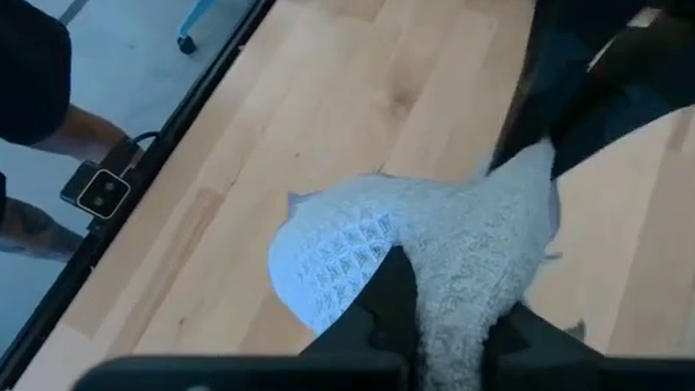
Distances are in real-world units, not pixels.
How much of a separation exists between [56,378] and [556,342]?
1.597ft

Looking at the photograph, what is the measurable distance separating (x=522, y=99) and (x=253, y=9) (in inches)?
19.92

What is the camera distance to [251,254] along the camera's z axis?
42.7 centimetres

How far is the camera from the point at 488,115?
0.440 m

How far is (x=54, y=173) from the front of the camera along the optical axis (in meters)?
1.559

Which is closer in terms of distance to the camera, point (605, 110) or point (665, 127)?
point (605, 110)

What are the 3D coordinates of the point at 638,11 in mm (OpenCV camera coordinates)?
(82, -52, 117)

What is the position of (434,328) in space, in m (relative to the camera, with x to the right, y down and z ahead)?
(0.016, 0.024, 0.076)

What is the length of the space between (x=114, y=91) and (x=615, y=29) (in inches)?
79.61

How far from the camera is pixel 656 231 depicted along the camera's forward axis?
359 millimetres

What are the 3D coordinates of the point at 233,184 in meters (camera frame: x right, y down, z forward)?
(-0.121, -0.012, 0.466)

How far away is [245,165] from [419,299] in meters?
0.411

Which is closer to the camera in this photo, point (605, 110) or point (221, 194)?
point (605, 110)

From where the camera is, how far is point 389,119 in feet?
1.516

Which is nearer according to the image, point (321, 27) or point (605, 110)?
point (605, 110)

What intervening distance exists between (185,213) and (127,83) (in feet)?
5.315

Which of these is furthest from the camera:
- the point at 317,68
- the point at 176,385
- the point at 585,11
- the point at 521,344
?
the point at 317,68

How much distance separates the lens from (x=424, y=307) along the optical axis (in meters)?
0.082

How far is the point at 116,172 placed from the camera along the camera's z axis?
46.2cm

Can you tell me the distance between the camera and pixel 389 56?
498 mm

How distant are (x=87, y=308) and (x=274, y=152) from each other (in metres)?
0.242

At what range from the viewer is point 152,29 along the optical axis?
1.939 m

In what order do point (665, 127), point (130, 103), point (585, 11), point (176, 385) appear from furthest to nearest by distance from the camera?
point (130, 103)
point (665, 127)
point (585, 11)
point (176, 385)
